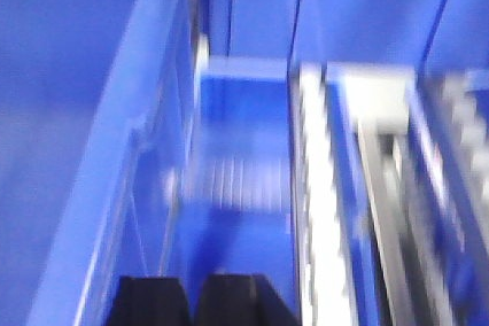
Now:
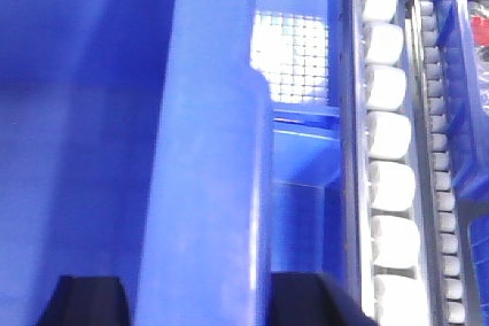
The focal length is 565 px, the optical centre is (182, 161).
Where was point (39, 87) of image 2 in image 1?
[83, 97]
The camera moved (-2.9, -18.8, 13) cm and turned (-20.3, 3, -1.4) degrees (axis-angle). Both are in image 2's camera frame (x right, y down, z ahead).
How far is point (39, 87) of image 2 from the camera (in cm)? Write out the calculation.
Same point in image 1: (83, 97)
Lens distortion: small
With the camera's turn undone = (83, 97) rotated by (20.3, -3, 1.4) degrees = (43, -129)
Parallax in y = -129 − 87 = -216 px
Pixels from centre = -129 − 161 = -290 px
Depth = (focal length × move down − pixels from centre × move ahead) / parallax = (565 × (-18.8) − (-290) × 13) / (-216) = (-10622 − (-3770)) / (-216) = -6852 / (-216) = 31.7 cm
